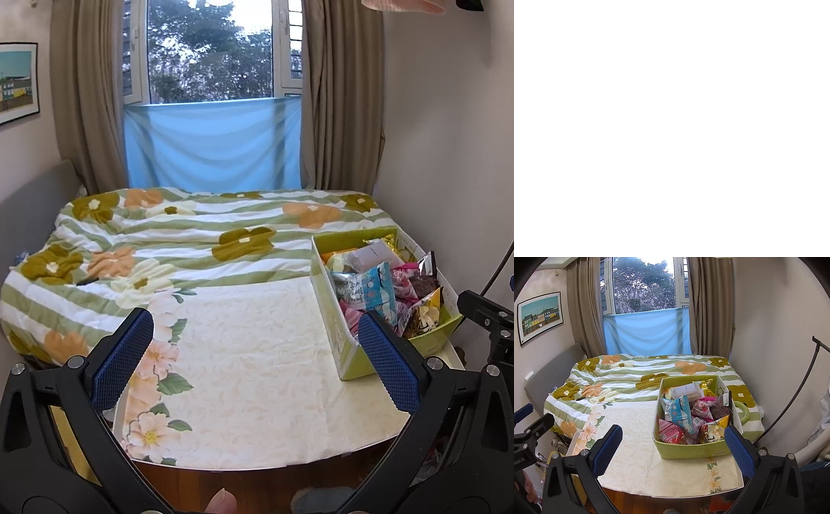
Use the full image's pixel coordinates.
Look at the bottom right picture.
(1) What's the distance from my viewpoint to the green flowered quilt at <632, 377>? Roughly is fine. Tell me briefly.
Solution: Somewhere near 1172 mm.
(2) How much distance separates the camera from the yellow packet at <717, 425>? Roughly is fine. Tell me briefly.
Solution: Approximately 358 mm.
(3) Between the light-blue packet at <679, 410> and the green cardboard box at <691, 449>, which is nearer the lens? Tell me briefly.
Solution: Looks like the green cardboard box.
